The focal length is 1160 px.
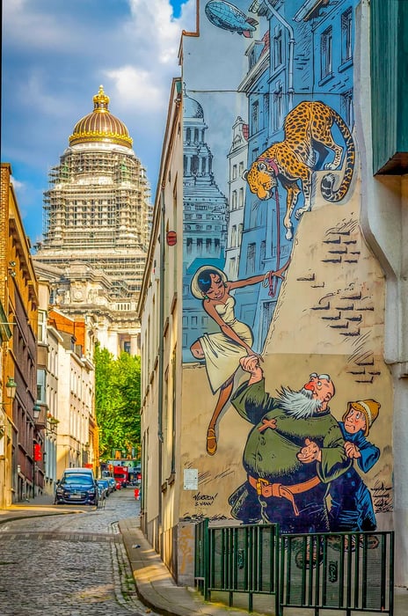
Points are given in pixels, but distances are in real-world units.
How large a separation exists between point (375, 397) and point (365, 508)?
1497 mm

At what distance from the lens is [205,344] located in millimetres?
15750

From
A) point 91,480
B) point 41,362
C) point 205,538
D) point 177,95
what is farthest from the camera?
point 41,362

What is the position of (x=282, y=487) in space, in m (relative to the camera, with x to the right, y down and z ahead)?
(1.06, 2.40, 15.52)

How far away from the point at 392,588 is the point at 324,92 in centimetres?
740

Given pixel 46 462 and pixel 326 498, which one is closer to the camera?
pixel 326 498

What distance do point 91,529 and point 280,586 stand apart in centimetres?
2013

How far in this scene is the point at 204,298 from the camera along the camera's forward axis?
15859 millimetres

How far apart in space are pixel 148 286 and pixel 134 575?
15.0m

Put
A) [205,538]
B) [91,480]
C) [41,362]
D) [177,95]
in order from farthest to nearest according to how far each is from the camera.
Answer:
[41,362] → [91,480] → [177,95] → [205,538]

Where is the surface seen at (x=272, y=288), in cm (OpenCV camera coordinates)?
(94, -27, 1591)

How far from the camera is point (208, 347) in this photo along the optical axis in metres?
15.7

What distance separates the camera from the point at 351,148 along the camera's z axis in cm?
1606

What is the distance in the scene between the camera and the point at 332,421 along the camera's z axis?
15656 millimetres

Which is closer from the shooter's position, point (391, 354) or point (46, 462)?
point (391, 354)

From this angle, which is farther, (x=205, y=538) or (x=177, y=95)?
(x=177, y=95)

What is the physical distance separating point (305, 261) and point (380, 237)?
1.08m

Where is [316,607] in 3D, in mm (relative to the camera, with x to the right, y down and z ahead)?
(1145, 3058, 11805)

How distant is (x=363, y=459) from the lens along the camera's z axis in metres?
15.6

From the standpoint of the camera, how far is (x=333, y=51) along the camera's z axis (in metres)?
16.2

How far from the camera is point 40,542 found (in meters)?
25.0

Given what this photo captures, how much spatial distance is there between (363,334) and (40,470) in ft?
184

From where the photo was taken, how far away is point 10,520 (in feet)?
115
